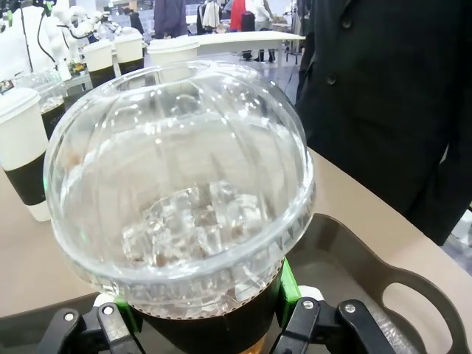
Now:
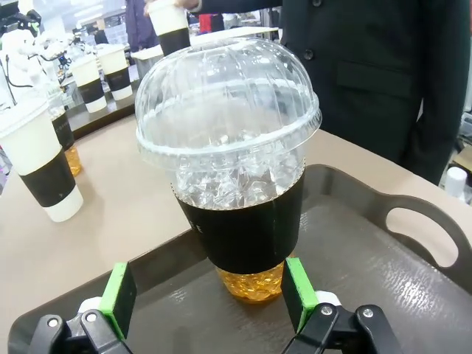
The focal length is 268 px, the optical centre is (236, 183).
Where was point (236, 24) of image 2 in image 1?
[267, 27]
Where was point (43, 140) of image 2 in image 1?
[30, 137]
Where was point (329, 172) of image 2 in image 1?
[332, 224]
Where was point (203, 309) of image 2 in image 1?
out of view
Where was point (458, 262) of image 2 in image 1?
[450, 352]
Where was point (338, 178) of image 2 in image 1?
[340, 235]
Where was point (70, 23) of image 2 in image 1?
[103, 1]
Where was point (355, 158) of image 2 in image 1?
[365, 206]
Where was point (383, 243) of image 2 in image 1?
[375, 320]
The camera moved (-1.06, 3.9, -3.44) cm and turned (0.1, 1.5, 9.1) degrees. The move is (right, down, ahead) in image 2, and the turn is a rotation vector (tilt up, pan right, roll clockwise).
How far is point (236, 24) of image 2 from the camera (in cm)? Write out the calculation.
Match in image 1: (267, 27)
Lens distortion: too large to triangulate
Estimated depth ≈ 469.1 cm
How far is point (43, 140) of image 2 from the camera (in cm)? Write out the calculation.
Match in image 1: (30, 137)
Lens distortion: too large to triangulate
Estimated depth ≈ 26.7 cm
